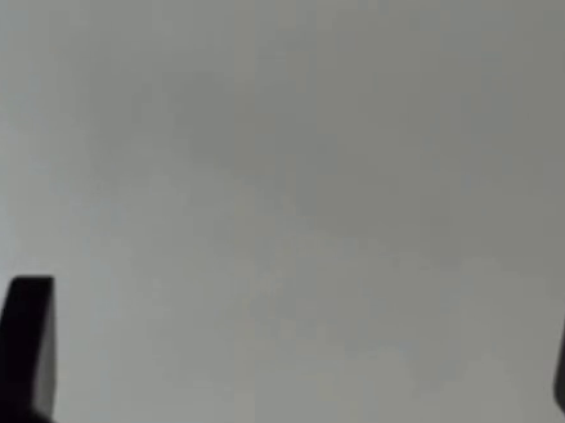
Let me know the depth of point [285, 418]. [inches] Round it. 27 in
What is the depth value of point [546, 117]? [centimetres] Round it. 67 cm
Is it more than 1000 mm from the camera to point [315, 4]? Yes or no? no
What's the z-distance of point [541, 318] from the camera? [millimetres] 720 mm
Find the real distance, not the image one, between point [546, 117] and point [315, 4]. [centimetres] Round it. 19 cm
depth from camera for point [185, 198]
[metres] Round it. 0.60 m
